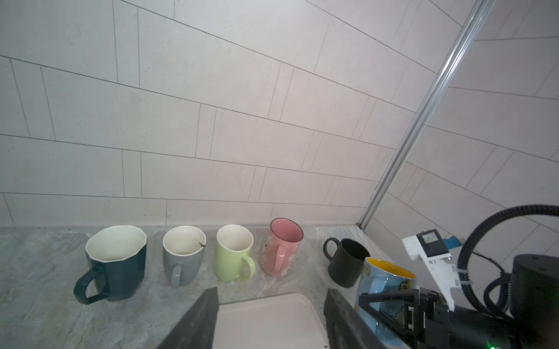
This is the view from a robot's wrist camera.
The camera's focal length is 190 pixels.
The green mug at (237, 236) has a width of 0.079 meters.
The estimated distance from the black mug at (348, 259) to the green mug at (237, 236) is 0.295 meters.
